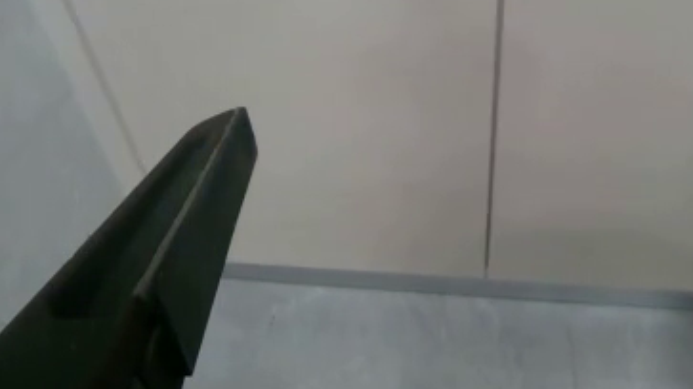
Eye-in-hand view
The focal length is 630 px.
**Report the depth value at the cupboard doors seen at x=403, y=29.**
549 millimeters

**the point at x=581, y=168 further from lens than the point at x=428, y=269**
no

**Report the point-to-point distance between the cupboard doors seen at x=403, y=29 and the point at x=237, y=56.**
166 millimeters

